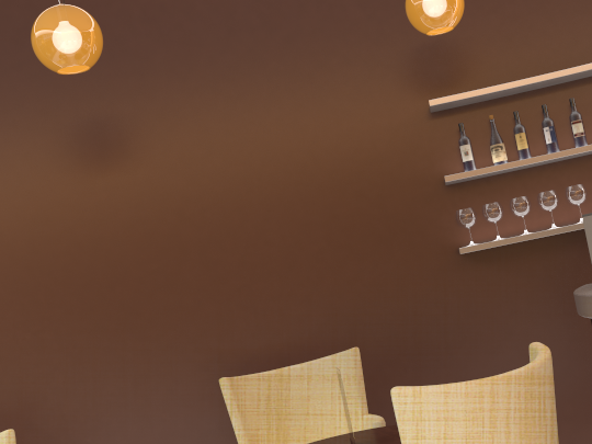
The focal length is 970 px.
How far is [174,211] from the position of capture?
5797 millimetres

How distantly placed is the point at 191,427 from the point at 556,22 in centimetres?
319

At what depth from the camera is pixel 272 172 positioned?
5850 mm

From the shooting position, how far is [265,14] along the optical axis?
5.92 meters

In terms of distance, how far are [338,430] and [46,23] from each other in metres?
2.38

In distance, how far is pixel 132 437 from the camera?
5.64m

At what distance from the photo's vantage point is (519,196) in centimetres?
571

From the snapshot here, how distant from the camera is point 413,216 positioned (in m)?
5.80

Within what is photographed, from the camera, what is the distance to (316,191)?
5.85 meters

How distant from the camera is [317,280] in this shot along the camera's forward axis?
229 inches

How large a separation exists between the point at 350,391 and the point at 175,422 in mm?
1263

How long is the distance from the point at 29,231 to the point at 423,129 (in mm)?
2350

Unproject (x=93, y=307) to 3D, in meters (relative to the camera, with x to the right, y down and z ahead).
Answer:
(-1.15, 0.49, 5.68)

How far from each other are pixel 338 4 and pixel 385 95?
2.01 feet

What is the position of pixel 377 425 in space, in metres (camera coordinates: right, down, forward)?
(0.39, 0.97, 4.56)

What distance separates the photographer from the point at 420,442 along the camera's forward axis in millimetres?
2910

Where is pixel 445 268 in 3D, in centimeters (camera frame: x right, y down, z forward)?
(90, 27, 577)

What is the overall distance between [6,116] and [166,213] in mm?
1028
